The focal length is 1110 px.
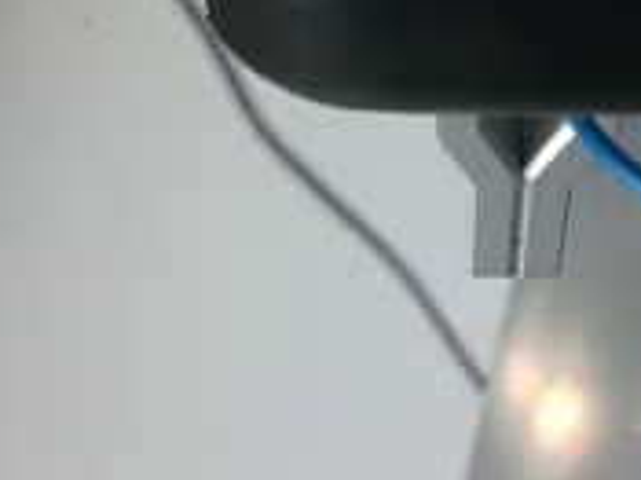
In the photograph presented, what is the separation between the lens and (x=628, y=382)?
31.7cm

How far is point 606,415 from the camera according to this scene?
1.039ft

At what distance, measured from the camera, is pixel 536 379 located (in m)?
0.33

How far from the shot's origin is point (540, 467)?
321mm

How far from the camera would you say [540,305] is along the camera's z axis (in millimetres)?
337

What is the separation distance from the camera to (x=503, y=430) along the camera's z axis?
330 mm

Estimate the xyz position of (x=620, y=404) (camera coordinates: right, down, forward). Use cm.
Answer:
(8.6, 4.8, 31.6)

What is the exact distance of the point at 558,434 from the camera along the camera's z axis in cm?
32.1

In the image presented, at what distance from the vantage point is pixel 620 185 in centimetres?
33.8

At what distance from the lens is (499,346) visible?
1.108 feet
